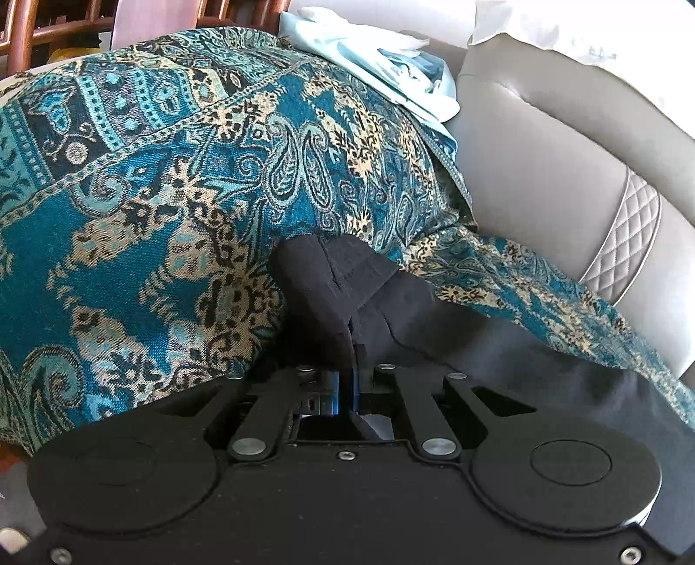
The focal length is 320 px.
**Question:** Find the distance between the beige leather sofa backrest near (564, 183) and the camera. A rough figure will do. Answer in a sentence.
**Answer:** I'd estimate 0.40 metres.

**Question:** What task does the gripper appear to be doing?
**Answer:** handling black fabric

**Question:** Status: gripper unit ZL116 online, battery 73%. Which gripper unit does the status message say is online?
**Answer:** ZL116

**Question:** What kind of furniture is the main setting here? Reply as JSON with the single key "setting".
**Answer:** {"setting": "sofa"}

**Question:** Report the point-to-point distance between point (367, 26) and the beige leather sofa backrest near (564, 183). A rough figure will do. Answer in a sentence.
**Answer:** It comes to 0.48 metres.

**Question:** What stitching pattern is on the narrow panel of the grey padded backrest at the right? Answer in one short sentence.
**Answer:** The panel has a quilted diamond pattern.

